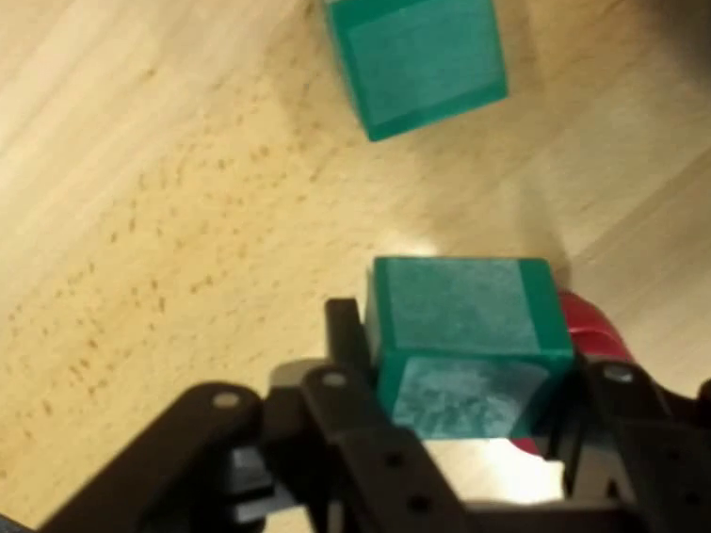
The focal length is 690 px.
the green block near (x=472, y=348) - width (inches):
1.5
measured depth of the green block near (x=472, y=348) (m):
0.131
